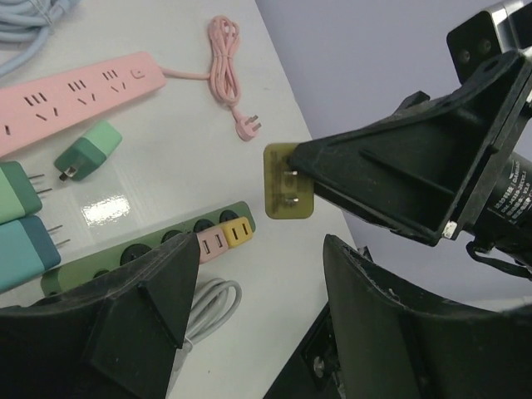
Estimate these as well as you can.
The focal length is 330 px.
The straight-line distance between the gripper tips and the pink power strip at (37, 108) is 0.231 m.
